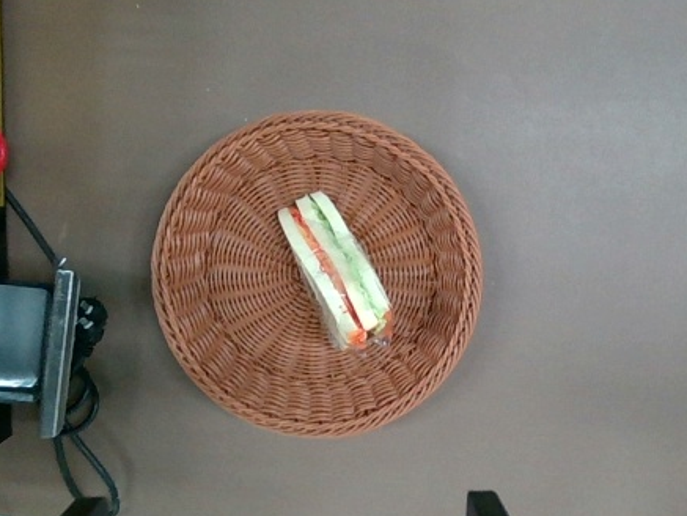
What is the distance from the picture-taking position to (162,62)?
0.583m

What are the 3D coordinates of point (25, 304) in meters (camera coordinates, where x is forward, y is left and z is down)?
(0.550, 0.279, 0.042)

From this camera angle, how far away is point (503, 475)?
2.027 ft

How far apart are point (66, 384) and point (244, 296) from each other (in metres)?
0.176

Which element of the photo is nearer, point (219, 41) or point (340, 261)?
point (340, 261)

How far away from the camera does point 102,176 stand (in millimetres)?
598

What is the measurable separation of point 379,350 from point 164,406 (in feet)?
0.748

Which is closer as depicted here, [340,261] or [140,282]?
[340,261]

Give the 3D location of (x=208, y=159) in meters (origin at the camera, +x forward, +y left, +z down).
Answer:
(0.537, 0.115, -0.084)

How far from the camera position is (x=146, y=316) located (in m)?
0.612

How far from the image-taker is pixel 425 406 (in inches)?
24.09

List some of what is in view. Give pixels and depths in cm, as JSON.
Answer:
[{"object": "round reddish-brown basket", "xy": [233, 331], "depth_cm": 59.7}, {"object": "wedge-shaped sandwich", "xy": [332, 271], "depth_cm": 50.3}]

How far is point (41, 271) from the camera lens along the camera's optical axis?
61.1cm

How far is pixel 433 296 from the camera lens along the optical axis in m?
0.583

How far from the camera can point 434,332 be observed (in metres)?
0.575

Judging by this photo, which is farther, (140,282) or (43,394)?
(140,282)

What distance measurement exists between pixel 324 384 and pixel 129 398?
201mm

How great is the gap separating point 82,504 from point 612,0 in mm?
599
